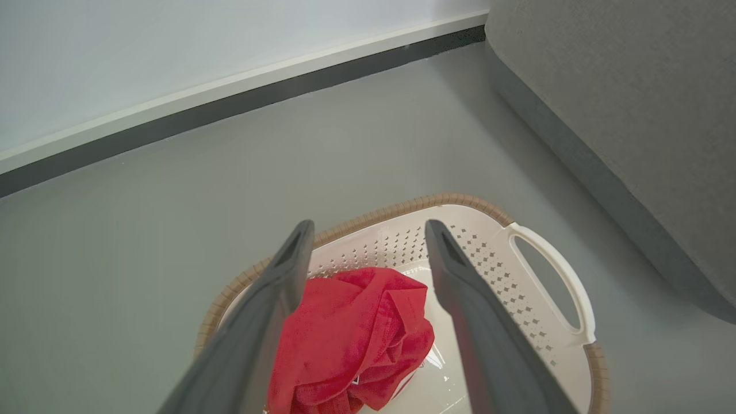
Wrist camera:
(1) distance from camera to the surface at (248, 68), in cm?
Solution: 43.0 cm
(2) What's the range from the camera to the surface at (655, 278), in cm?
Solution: 39.7 cm
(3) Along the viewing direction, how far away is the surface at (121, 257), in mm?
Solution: 373 mm
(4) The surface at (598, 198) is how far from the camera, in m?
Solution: 0.379 m
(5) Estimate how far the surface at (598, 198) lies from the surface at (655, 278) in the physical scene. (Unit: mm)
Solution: 160 mm
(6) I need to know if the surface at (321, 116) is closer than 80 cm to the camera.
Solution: Yes
